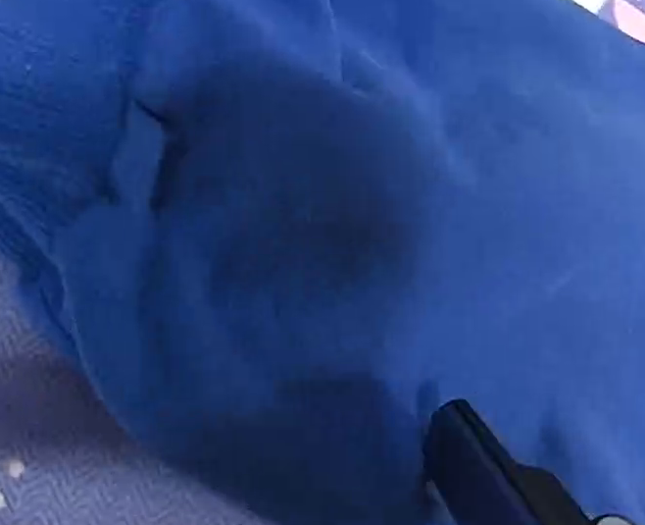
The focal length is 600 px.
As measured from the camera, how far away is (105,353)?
10.0cm

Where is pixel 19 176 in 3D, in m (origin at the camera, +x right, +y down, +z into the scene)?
(-0.050, -0.014, 0.091)

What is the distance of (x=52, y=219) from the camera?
0.094m

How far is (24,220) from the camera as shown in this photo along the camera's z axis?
0.312 feet

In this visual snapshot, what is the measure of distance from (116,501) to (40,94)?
3.18 inches

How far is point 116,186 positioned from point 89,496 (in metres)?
0.063

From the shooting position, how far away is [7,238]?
10.7 centimetres

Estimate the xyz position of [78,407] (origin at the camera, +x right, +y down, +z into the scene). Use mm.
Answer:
(-49, 30, 114)

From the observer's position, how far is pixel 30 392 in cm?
11.1

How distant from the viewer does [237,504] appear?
0.384ft

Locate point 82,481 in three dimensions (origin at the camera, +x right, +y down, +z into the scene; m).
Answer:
(-0.047, 0.045, 0.110)

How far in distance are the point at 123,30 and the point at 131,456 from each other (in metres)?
0.084

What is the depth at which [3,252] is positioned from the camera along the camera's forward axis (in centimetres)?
11.1

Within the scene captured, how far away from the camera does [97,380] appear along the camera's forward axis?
100 millimetres

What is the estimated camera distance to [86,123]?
0.093m

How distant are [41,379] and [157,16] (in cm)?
7.6
